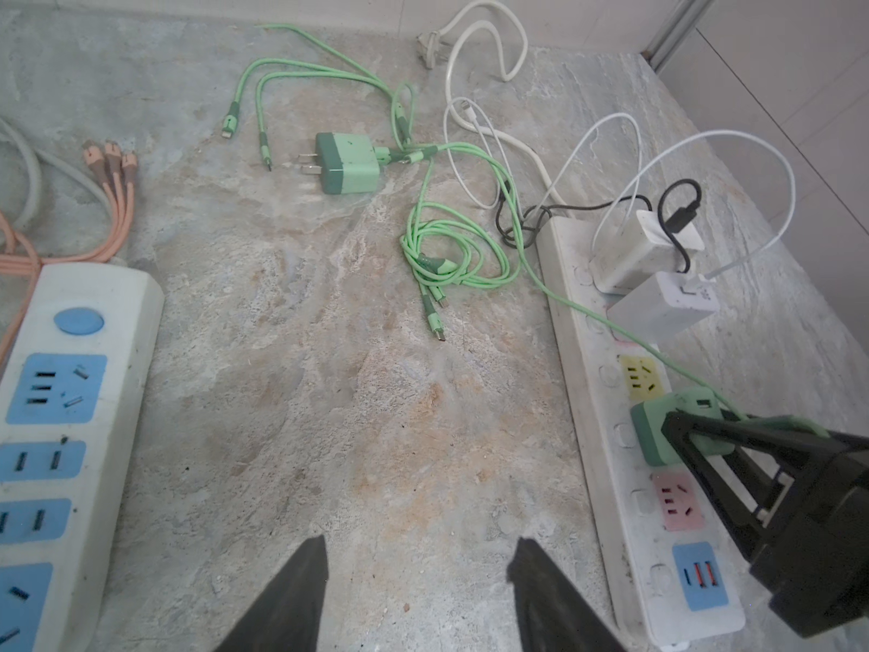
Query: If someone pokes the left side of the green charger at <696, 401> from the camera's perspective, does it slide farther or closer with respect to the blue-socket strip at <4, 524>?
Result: farther
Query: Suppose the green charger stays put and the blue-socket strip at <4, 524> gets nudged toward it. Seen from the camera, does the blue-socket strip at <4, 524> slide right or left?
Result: right
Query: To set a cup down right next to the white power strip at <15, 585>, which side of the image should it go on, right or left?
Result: left
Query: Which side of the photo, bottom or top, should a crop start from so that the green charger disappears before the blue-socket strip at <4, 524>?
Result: top
